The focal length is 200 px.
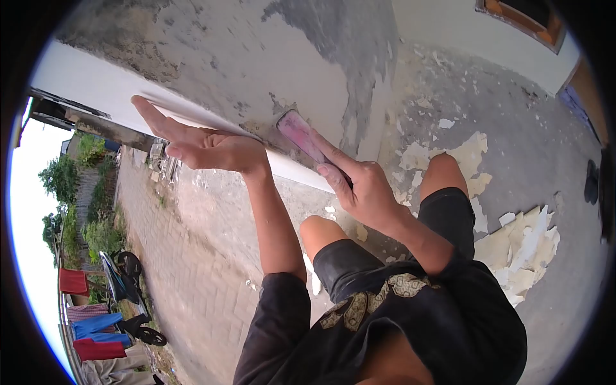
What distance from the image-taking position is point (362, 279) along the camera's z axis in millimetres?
478

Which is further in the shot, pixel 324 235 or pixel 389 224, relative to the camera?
pixel 324 235

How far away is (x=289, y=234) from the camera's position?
29.4 centimetres

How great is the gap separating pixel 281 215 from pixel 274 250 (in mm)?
63

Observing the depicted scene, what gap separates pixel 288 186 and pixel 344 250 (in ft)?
1.78

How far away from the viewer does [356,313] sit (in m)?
0.28

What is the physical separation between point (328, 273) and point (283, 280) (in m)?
0.29

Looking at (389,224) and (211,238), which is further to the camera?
(211,238)

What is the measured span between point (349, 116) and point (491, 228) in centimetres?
69.7

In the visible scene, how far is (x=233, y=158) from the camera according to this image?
0.16 m

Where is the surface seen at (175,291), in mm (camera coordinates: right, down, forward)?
(-1438, 1024, 1498)

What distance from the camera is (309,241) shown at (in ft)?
2.11

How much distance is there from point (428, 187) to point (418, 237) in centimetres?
31.0

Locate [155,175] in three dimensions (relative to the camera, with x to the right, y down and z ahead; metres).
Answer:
(-2.093, -0.242, 1.992)

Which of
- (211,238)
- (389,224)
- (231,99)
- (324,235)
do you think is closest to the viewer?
(231,99)

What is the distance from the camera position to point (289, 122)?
212 millimetres

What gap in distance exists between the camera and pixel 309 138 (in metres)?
0.23

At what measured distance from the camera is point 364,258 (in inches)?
22.16

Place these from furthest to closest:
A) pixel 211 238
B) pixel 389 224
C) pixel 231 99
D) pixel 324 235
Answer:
1. pixel 211 238
2. pixel 324 235
3. pixel 389 224
4. pixel 231 99

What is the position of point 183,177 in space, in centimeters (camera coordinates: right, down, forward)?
(-123.0, -15.0, 156.8)

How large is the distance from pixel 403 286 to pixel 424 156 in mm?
572

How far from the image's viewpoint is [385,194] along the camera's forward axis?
0.746 feet
